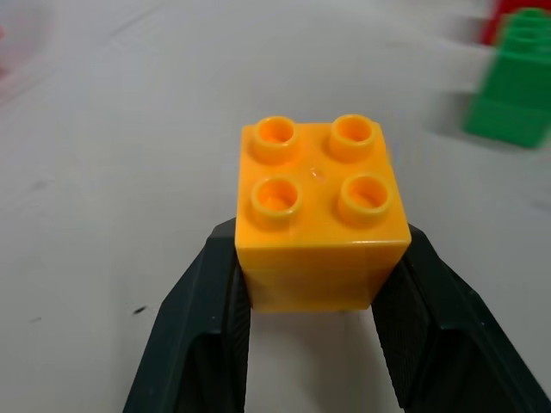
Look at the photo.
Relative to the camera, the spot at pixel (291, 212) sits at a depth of 64mm.
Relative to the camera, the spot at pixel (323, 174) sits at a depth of 73mm.
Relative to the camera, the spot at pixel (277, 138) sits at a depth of 79mm.
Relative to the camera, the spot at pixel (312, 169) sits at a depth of 74mm.
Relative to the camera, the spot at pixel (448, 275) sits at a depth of 66mm.
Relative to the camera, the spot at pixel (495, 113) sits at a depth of 141mm.
